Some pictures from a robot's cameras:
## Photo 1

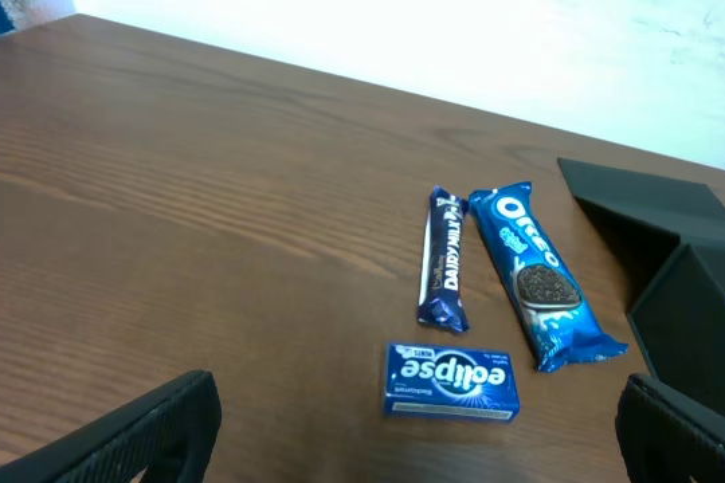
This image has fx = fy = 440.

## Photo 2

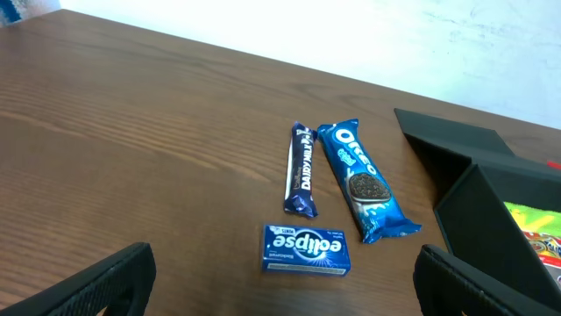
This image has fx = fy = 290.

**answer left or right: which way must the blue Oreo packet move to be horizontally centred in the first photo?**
left

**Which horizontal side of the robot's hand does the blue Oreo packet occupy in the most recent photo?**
right

